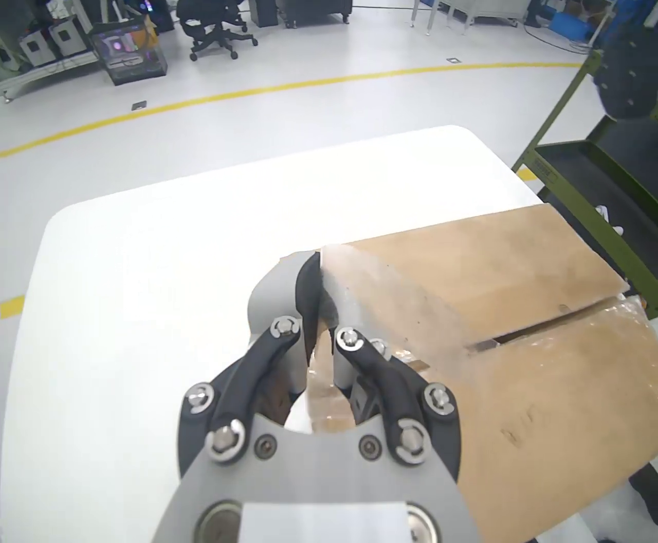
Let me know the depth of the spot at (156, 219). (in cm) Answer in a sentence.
The depth of the spot at (156, 219) is 46.7 centimetres.
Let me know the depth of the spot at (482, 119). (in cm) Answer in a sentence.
The distance between the lens and the spot at (482, 119) is 177.3 centimetres.
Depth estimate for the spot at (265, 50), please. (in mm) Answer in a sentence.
In camera coordinates, the spot at (265, 50) has a depth of 2305 millimetres.
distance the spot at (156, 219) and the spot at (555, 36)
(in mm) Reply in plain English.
Straight-line distance, the spot at (156, 219) to the spot at (555, 36): 5576 millimetres.
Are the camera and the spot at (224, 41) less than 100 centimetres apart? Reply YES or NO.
NO
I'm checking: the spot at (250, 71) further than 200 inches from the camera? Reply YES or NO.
NO
